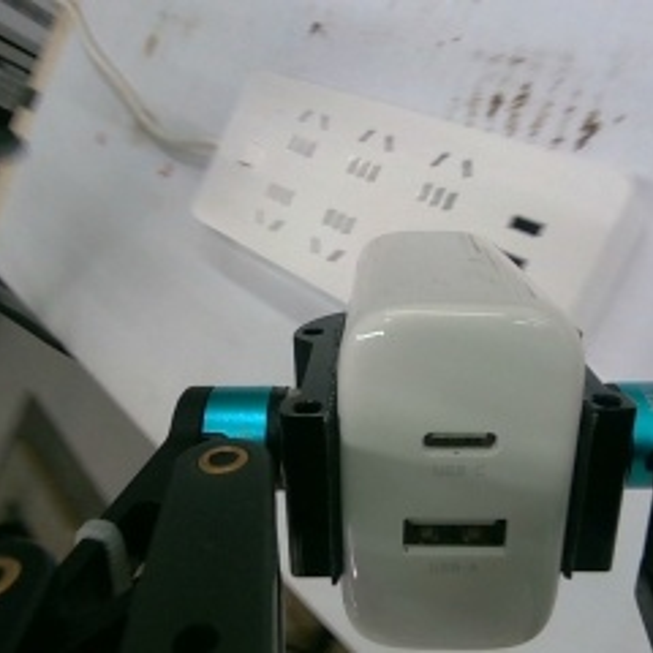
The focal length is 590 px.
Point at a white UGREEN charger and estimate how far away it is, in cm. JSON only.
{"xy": [461, 355], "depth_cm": 7.2}
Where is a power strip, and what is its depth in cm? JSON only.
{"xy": [338, 170], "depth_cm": 26.7}
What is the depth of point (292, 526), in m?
0.08
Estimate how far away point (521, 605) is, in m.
0.08
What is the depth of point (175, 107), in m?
0.40
